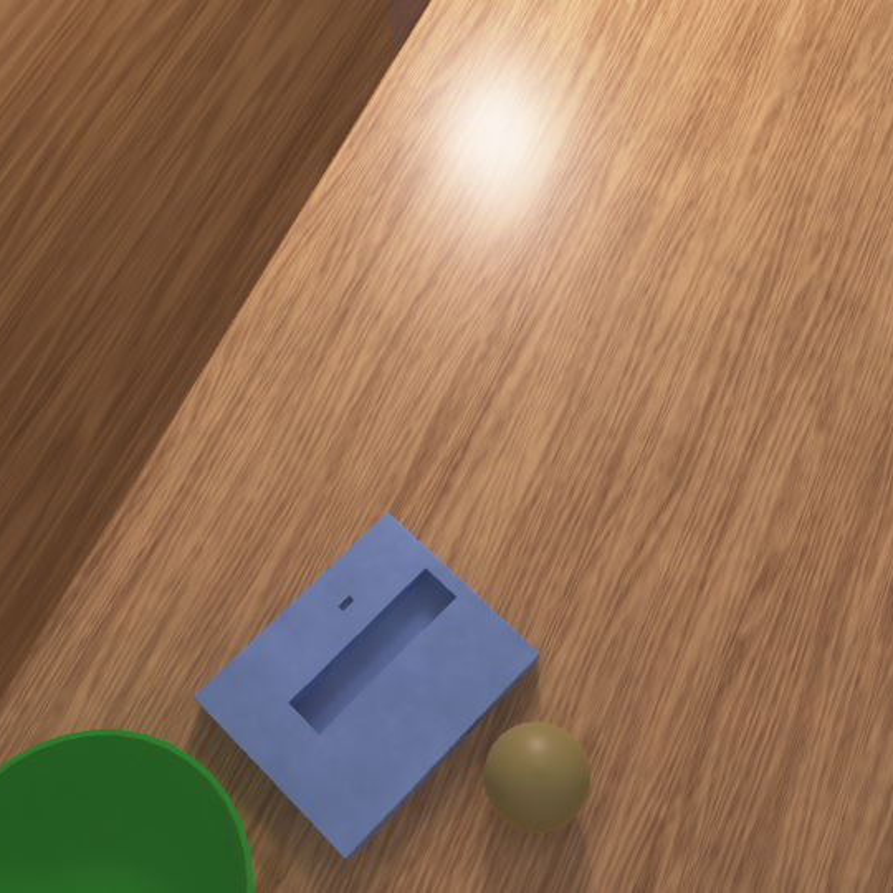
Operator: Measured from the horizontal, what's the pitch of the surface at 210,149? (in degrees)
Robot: 90 degrees
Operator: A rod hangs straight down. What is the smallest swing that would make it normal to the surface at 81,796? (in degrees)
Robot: 43 degrees
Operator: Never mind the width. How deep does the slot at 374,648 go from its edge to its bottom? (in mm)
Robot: 17 mm
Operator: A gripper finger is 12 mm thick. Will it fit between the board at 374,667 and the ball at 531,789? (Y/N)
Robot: Y
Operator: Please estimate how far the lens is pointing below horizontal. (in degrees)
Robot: 67 degrees
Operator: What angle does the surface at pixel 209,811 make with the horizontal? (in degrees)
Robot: 56 degrees
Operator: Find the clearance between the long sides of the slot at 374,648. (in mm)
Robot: 25 mm
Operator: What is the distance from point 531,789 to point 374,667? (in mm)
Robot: 125 mm
